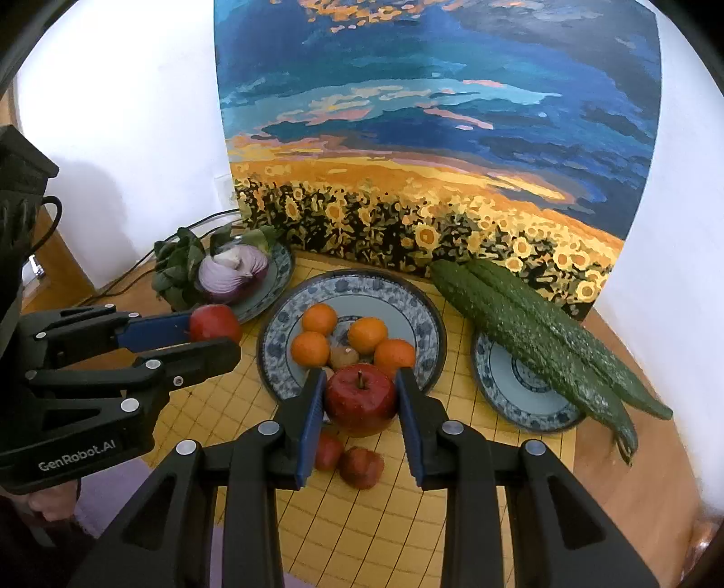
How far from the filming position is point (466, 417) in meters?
0.211

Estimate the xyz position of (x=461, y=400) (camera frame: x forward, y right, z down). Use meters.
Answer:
(0.222, 0.086, 0.085)

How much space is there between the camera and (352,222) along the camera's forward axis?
1.035 ft

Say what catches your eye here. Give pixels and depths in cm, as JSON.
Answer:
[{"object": "small brown fruit", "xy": [344, 358], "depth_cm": 23.1}]

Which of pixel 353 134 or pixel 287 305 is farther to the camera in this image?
pixel 287 305

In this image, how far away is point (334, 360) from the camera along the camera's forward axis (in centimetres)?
23.1

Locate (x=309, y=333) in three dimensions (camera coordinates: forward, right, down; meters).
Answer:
(0.234, -0.045, 0.026)

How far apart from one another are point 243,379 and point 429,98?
12.38 inches

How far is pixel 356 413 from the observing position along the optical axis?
0.325 feet

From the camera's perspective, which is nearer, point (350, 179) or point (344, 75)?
point (344, 75)

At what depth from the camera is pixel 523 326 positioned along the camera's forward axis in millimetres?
205

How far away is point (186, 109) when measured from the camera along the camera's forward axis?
280 millimetres

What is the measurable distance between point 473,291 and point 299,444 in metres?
0.204

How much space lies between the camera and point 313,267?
345mm

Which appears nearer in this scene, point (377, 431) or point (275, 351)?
point (377, 431)

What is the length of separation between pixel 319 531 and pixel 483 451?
0.173 metres

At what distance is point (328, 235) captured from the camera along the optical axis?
0.342 meters

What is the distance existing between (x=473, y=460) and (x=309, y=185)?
31.5 centimetres
